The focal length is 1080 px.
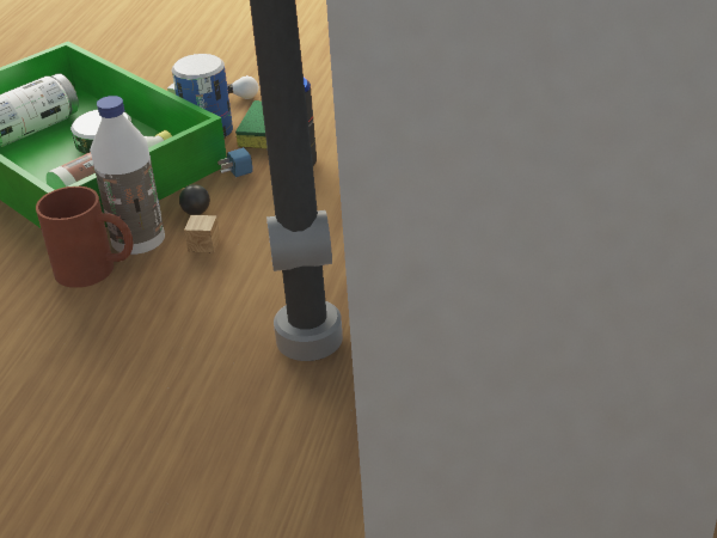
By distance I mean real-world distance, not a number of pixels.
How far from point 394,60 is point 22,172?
3.008 feet

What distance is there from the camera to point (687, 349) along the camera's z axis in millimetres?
694

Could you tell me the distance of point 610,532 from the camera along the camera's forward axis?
31.46 inches

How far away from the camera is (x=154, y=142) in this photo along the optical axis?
4.802 feet

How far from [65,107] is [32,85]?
0.05 metres

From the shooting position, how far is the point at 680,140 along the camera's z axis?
0.60 meters

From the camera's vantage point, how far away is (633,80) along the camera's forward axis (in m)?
0.58

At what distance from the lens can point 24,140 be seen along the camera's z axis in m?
1.58

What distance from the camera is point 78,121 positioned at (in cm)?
154.6

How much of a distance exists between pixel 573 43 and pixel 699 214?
5.55 inches

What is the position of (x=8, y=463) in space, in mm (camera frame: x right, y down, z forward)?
(-343, 191, 1066)

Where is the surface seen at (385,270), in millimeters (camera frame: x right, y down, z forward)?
(16, 1, 645)

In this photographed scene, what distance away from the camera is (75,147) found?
1.54 m

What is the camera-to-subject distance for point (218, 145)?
1.47m

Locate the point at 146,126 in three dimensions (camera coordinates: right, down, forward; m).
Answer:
(-0.314, -0.211, 1.597)
